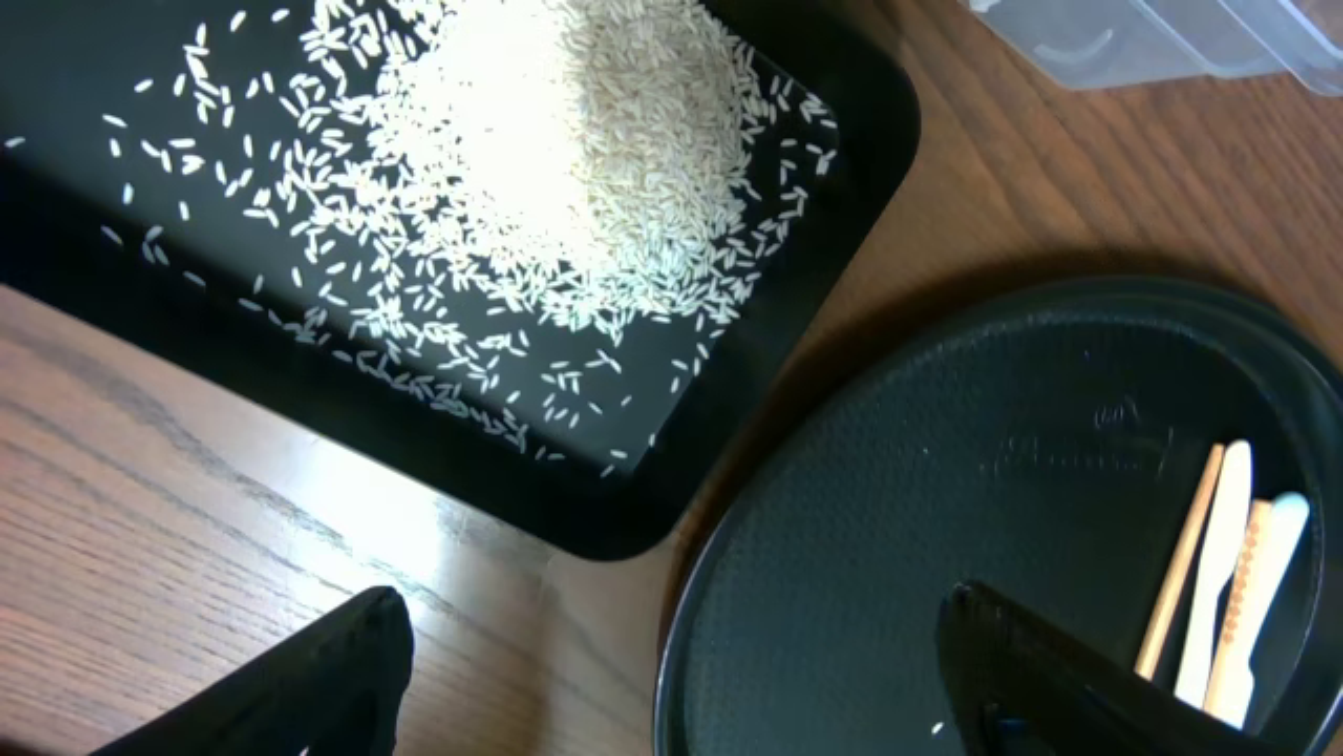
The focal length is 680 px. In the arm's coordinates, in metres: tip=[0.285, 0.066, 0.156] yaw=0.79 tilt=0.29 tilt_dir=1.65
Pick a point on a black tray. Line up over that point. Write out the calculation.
Black tray: pixel (87, 45)
Where the gripper would land: (588, 365)
Gap right in the picture ≈ -0.147 m
Gap up in the picture ≈ 0.102 m
Picture right, in the arm's axes = (cos(yaw), sin(yaw)) = (cos(0.79), sin(0.79)) = (0.704, 0.710)
Picture up, in the arm's axes = (-sin(yaw), cos(yaw)) = (-0.710, 0.704)
Move = gap right × picture right + gap up × picture up = -0.147 × (0.704, 0.710) + 0.102 × (-0.710, 0.704) = (-0.176, -0.033) m
Target = tip + move = (0.285, 0.066) + (-0.176, -0.033) = (0.109, 0.033) m
Distance to move = √((-0.176)² + (-0.033)²) = 0.179 m
Lined up before the move (within 0.02 m)? 0.179 ≥ 0.02, so no
